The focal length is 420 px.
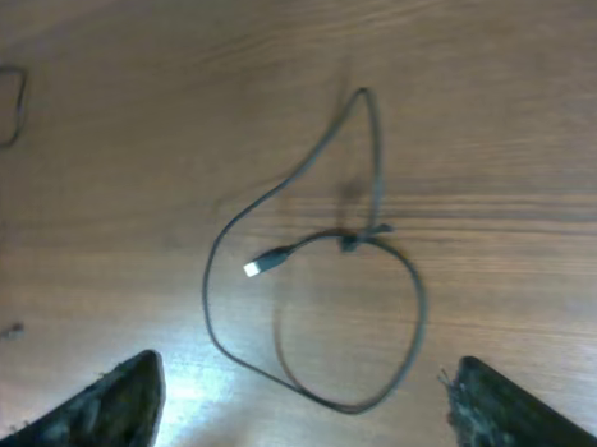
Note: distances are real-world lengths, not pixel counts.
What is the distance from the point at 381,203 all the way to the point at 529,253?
117 millimetres

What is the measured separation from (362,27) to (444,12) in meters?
0.06

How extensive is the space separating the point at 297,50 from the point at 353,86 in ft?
0.21

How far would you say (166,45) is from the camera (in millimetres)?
432

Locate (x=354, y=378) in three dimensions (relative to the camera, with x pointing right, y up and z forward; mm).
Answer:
(51, -140, 372)

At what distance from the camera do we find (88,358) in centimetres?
54.6

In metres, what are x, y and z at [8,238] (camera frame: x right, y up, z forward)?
(-0.414, -0.021, 0.601)

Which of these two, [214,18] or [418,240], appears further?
[214,18]

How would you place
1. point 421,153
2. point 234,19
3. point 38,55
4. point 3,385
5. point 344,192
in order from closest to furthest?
point 421,153, point 344,192, point 234,19, point 38,55, point 3,385

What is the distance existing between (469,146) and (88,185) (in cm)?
43.4

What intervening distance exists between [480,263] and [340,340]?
5.50 inches

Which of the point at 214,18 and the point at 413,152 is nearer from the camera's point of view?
the point at 413,152

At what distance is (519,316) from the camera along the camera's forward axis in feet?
0.99

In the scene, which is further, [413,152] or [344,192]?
[344,192]

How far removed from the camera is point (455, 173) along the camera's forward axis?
12.34 inches

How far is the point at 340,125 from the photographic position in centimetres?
35.2

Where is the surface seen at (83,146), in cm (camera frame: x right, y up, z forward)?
(-25.8, 9.3, 50.7)

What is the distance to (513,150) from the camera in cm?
29.3

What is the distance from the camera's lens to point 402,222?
337 mm

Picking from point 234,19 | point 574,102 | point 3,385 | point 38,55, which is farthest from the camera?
point 3,385

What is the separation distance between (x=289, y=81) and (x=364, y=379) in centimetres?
27.5

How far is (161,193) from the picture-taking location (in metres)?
0.46

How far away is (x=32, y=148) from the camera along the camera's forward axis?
0.55 meters
